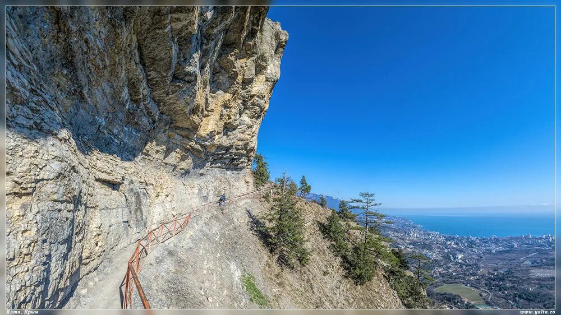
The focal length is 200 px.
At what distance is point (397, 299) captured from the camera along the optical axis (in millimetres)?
24281

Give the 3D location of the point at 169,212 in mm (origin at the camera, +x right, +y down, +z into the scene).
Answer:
(-8644, 4246, 15508)

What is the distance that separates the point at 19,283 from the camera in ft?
15.4

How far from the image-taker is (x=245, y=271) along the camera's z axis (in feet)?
49.0

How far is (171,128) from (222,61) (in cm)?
674

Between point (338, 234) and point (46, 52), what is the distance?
28.6 meters

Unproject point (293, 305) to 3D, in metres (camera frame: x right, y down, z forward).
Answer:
(1.01, 11.29, 15.26)

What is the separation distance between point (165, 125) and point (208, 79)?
489 centimetres

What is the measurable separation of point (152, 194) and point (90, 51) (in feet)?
31.3

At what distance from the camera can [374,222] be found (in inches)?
1017

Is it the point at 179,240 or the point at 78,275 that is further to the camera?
the point at 179,240

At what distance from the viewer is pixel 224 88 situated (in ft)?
58.4

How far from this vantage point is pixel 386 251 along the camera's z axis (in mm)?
24625

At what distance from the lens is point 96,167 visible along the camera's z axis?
9.37 m

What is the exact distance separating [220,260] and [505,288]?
45.0m

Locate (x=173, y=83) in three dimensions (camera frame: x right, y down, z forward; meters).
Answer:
(-6.56, -4.53, 12.27)

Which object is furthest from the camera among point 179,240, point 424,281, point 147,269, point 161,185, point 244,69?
point 424,281

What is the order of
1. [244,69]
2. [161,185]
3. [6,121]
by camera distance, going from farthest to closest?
[244,69] > [161,185] > [6,121]

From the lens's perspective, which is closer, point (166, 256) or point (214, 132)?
point (166, 256)

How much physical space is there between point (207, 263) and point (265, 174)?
22326 mm

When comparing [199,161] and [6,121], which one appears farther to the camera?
[199,161]

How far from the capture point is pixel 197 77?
42.9 feet

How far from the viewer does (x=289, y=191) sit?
22141mm
